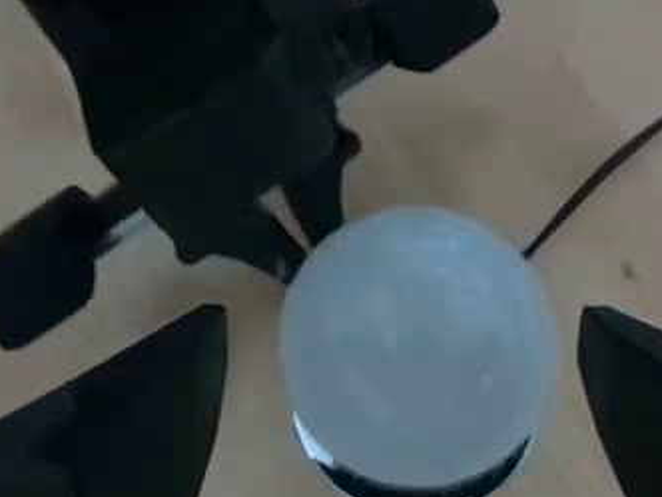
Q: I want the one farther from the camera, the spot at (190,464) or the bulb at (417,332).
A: the bulb at (417,332)
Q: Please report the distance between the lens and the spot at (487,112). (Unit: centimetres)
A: 29 cm
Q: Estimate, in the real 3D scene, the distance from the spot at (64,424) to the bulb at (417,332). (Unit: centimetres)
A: 8 cm
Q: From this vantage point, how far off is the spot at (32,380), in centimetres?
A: 28 cm
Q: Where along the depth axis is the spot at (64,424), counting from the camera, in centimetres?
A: 7 cm
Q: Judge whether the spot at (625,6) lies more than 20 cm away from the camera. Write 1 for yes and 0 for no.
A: 1
